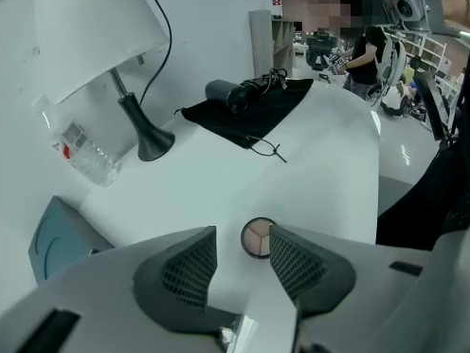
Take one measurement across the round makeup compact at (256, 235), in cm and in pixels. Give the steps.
Real size ≈ 4.8 cm
Opposite edges: (253, 257), (260, 217)
Size in pixels = √((260 - 253)² + (257 - 217)²) = 41 px
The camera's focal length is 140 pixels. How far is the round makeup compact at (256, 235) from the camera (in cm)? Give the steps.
Distance = focal length × real size / size in pixels = 140 × 4.8 / 41 = 16.4 cm
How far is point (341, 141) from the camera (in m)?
0.265
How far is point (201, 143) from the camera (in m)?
0.304
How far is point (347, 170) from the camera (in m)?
0.221
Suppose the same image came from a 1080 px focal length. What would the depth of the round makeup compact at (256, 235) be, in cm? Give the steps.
Distance = focal length × real size / size in pixels = 1080 × 4.8 / 41 = 126.4 cm
